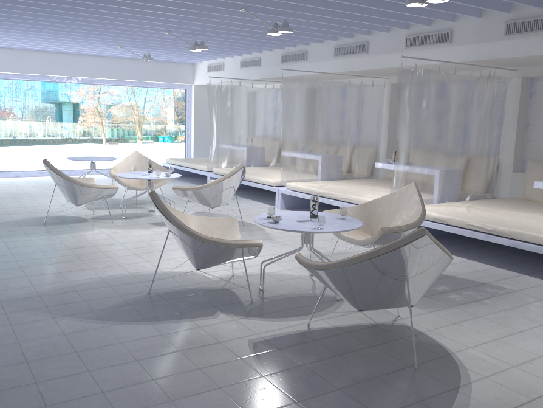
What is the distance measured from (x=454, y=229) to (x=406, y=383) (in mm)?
2820

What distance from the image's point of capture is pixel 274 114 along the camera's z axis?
10.1 m

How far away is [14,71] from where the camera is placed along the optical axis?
10.1 meters

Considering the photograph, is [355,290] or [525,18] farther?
[525,18]

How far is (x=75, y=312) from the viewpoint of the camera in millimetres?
3509

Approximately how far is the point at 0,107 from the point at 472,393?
1172cm

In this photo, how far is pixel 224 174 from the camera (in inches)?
356

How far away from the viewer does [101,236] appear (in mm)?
5706

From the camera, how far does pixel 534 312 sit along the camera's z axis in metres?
3.82

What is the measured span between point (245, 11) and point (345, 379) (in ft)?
14.7

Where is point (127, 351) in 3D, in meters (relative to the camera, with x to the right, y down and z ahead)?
(-0.79, 0.81, 2.96)

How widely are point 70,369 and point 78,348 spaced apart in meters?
0.26

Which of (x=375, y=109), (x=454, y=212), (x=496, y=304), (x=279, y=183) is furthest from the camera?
(x=375, y=109)

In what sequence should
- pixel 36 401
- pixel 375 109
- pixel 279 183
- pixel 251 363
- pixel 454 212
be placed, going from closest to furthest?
pixel 36 401 < pixel 251 363 < pixel 454 212 < pixel 279 183 < pixel 375 109

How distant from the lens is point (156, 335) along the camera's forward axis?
319 centimetres

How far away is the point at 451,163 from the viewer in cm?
641

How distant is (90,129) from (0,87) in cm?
212

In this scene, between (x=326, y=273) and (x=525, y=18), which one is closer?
(x=326, y=273)

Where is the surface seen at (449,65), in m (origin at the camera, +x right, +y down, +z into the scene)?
(2.22, -1.72, 6.77)

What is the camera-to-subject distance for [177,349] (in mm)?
3002

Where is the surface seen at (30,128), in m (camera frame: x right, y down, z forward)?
(-5.43, -1.70, 12.03)

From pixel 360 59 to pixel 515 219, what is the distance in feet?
11.3

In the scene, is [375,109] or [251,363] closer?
[251,363]
